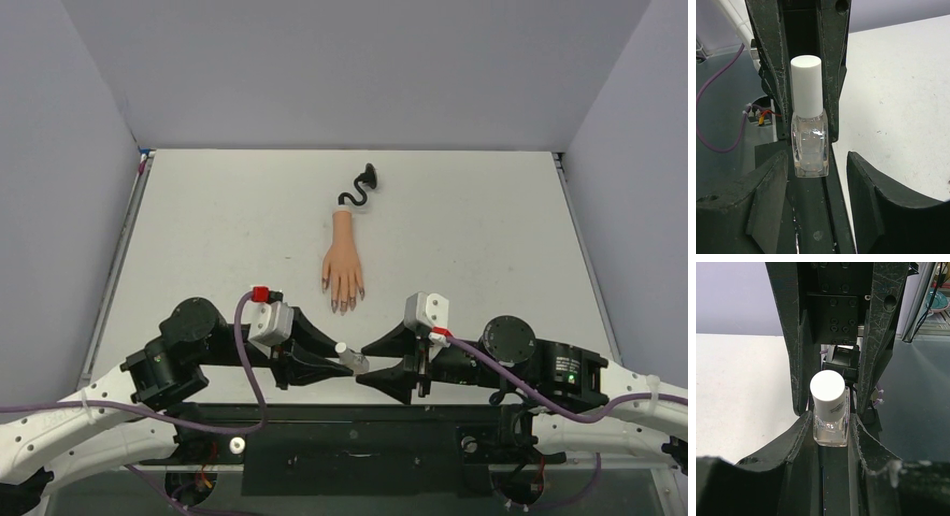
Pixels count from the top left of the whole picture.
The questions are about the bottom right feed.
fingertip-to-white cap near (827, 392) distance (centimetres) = 5.3
